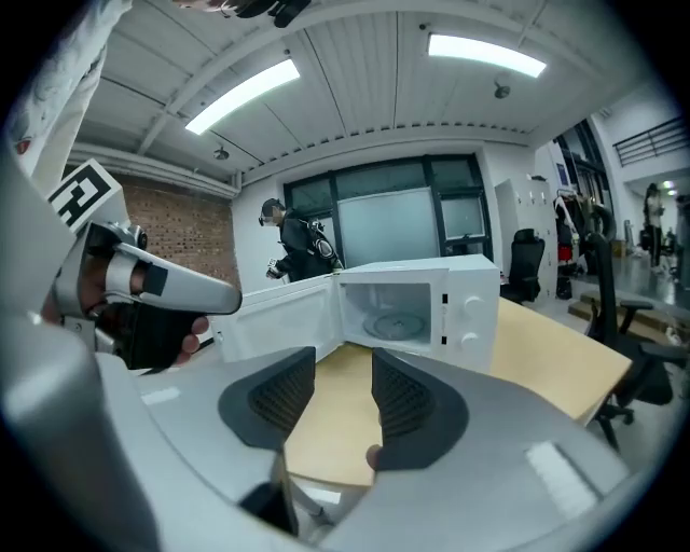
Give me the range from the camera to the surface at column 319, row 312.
0.47 metres.
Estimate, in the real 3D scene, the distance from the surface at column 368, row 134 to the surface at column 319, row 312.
It's about 2.77 metres.
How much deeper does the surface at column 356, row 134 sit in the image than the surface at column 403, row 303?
1.40 metres, approximately.
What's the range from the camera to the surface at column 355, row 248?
The depth is 2.70 metres.
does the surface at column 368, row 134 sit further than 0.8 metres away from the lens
yes
